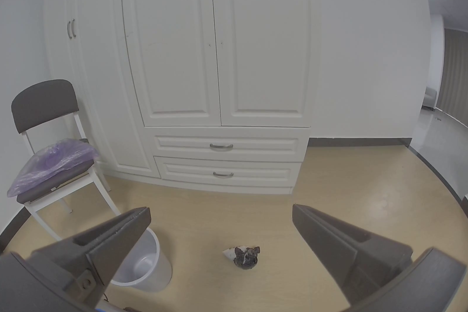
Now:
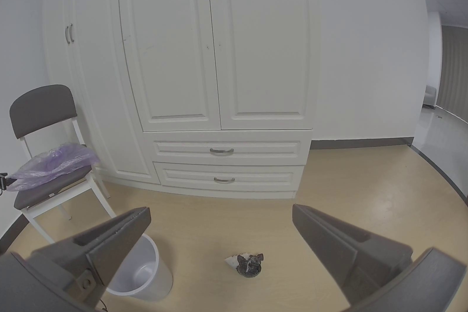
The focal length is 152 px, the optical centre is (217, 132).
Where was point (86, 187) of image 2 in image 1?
[88, 180]
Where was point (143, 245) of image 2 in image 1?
[144, 237]
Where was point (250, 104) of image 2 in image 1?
[250, 101]
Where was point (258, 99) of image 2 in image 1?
[258, 97]
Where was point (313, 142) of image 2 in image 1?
[311, 140]
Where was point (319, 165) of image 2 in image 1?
[317, 162]
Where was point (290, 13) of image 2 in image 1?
[291, 13]
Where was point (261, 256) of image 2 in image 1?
[257, 249]
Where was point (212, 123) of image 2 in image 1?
[212, 119]
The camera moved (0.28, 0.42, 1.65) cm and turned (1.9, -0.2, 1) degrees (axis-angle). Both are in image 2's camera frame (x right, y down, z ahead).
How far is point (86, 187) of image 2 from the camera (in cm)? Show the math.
In image 1: (88, 180)
Lens distortion: too large to triangulate
Depth by eye ≈ 47.5 cm
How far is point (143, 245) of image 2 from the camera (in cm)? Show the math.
In image 1: (144, 237)
Lens distortion: too large to triangulate
Depth by eye ≈ 44.6 cm
